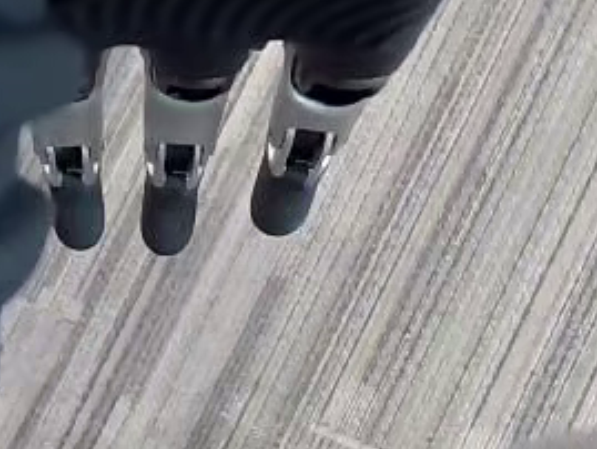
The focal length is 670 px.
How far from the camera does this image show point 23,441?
2.194 feet

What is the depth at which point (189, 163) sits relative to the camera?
17.5cm

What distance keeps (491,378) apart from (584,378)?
63 mm

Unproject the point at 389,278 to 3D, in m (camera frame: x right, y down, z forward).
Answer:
(0.079, 0.050, 0.624)

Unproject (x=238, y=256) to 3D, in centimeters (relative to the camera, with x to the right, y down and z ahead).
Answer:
(-6.0, 3.3, 68.1)

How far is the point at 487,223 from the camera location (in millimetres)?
619

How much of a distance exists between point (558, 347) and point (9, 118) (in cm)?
55.9

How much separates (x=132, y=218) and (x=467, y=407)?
15.82 inches

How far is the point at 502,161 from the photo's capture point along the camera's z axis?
2.095ft

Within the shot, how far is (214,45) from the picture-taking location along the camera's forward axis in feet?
0.327

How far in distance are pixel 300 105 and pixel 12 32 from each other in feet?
0.303

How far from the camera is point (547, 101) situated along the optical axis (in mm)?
649

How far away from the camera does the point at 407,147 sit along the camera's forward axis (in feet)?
2.208

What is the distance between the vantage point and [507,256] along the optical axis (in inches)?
23.69

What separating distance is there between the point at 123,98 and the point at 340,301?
39.4 centimetres

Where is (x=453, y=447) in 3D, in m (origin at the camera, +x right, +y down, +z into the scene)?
(0.121, 0.178, 0.549)

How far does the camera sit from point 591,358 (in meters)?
0.551
